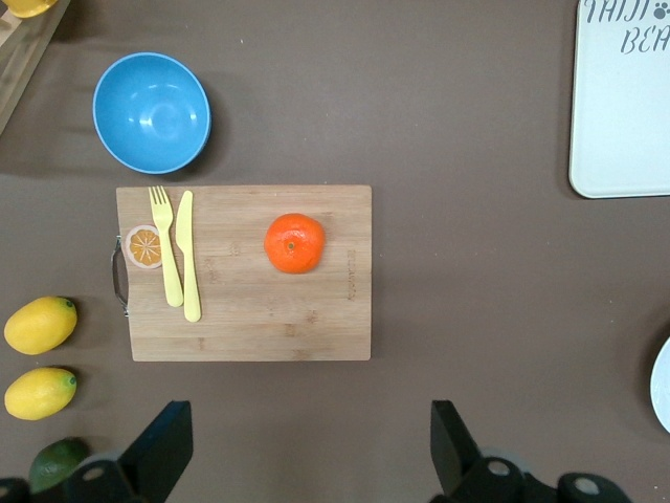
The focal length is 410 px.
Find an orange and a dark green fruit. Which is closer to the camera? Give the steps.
Orange: pixel (294, 238), depth ≈ 47.8 cm
Dark green fruit: pixel (59, 458), depth ≈ 55.3 cm
Compare the depths: 47.8 < 55.3
Closer: orange
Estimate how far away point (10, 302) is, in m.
0.56
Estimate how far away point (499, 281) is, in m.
0.56
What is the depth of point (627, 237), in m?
0.55
